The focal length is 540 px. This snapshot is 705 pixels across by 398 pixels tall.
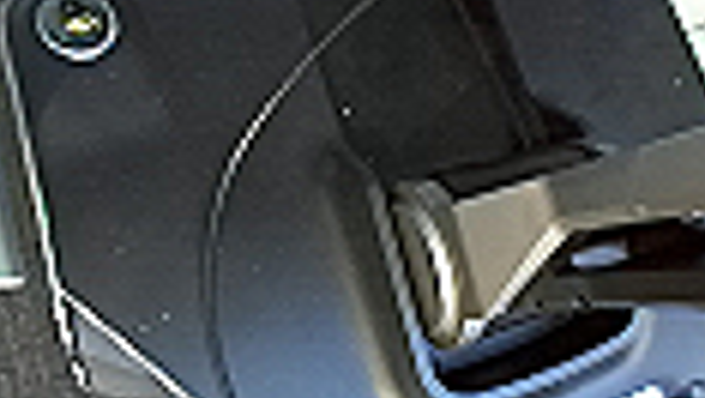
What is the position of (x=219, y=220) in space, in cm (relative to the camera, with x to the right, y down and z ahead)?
(-9.9, 1.6, 41.0)

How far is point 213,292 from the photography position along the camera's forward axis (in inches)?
15.51

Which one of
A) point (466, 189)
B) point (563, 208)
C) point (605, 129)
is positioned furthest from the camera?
point (605, 129)

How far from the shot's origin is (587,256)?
300mm

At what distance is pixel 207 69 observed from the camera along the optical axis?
1.456 feet

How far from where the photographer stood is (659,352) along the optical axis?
472 millimetres

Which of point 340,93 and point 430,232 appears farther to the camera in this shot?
point 340,93

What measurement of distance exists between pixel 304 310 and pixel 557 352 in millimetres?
219

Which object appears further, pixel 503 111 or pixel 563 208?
pixel 503 111

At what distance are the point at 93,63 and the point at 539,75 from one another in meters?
0.394

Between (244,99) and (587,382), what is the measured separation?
37.1 cm

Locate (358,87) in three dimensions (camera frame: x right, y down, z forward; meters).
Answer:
(0.006, -0.103, 0.509)

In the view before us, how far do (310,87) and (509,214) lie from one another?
230 mm

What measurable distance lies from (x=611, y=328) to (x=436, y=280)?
20.2cm

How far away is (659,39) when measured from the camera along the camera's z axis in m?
0.585

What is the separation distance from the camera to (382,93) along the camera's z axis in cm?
51.2

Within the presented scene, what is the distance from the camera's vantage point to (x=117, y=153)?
1.334ft

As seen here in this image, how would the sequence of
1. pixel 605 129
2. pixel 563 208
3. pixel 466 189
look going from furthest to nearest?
pixel 605 129, pixel 466 189, pixel 563 208

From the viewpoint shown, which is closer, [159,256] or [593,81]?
[159,256]

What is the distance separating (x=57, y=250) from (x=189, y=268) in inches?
3.47

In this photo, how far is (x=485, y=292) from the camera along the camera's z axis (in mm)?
321

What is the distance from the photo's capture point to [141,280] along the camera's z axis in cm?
38.5

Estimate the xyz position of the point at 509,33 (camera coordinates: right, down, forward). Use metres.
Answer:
(0.155, -0.163, 0.535)
